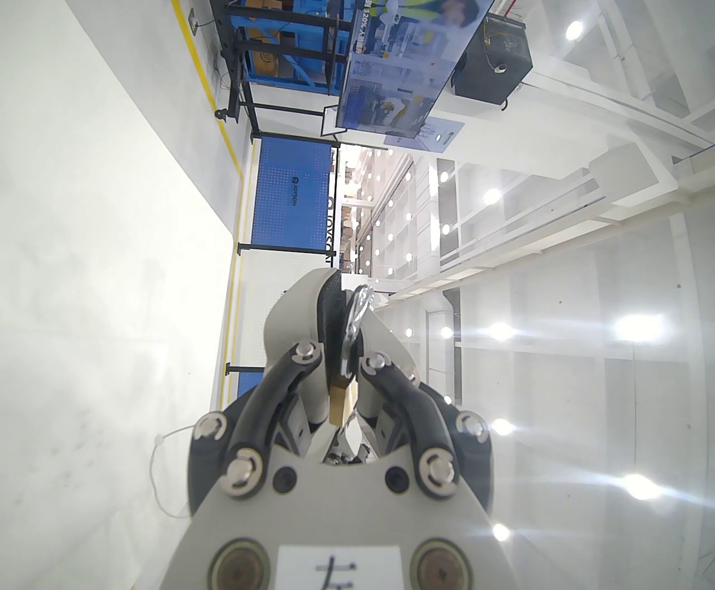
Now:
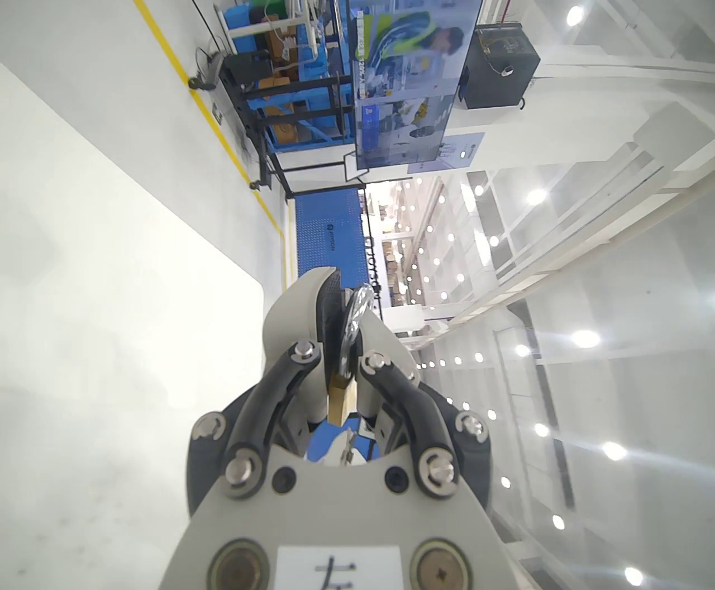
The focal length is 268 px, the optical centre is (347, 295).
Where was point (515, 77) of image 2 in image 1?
[506, 77]
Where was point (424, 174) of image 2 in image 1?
[398, 148]
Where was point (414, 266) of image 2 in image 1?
[368, 237]
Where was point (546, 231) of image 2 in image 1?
[492, 231]
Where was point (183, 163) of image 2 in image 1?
[145, 71]
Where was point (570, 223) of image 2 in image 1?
[514, 228]
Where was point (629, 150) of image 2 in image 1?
[581, 174]
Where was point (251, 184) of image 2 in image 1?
[217, 112]
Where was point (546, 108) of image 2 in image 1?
[523, 115]
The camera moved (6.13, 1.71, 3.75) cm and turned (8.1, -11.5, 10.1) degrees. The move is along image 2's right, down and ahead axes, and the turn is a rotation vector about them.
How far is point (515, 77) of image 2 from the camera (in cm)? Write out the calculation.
In image 1: (506, 77)
Lens distortion: too large to triangulate
Estimated depth: about 252.0 cm
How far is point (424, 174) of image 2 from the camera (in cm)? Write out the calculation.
In image 1: (398, 148)
Lens distortion: small
With the camera's turn undone = (398, 148) rotated by (-8.1, 11.5, -10.1) degrees = (427, 177)
Shift in x = 427 - 424 = 3 px, too small to triangulate
Estimated depth: about 351.4 cm
